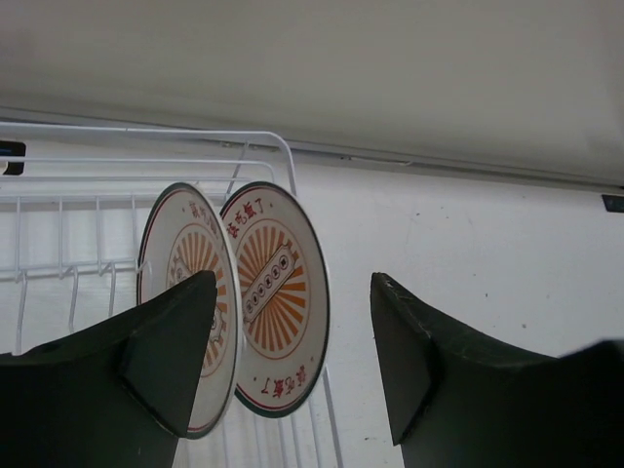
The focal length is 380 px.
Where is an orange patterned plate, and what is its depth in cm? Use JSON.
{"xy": [283, 273], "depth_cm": 28.8}
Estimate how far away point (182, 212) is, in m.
0.28
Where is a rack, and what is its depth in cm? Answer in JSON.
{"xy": [74, 212], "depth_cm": 36.0}
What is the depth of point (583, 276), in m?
0.60
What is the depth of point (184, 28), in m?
0.30
